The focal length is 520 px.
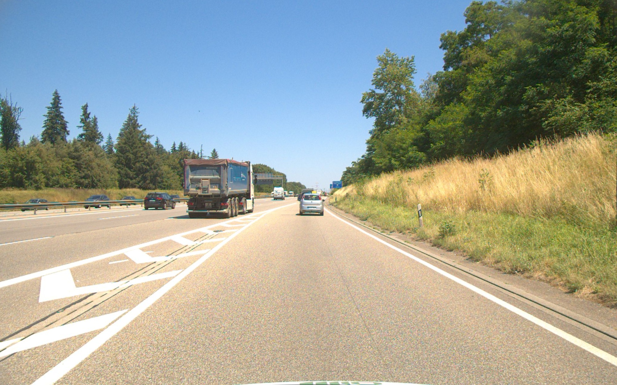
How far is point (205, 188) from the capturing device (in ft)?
94.0

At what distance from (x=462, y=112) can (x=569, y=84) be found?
10.5 metres

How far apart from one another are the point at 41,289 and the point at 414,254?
7.92 metres

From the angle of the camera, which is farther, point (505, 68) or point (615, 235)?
point (505, 68)

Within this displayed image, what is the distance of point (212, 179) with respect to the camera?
28704 mm

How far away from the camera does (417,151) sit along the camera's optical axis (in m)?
44.4

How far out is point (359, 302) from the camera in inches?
284

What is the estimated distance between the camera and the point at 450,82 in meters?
46.1

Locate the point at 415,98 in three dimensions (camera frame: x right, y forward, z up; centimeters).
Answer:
(1280, 6532, 1096)

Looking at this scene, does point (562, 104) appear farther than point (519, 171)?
Yes

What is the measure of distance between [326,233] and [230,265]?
8203 mm

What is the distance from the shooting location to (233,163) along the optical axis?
31.5 m

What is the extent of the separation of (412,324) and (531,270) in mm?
4495

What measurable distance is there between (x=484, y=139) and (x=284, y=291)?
28.3m

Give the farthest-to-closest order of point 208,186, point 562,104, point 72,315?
point 208,186, point 562,104, point 72,315

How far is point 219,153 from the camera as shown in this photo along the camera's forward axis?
1127 inches

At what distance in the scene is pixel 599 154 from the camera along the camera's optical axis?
13.0m

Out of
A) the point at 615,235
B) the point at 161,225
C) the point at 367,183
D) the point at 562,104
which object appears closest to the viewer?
the point at 615,235

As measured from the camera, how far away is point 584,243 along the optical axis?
32.2ft

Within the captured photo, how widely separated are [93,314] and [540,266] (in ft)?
24.5

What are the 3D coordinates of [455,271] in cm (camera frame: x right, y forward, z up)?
(269, 983, -149)

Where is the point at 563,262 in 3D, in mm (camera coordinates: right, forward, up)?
(4063, 8445, -1131)

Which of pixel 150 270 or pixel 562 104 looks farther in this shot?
pixel 562 104
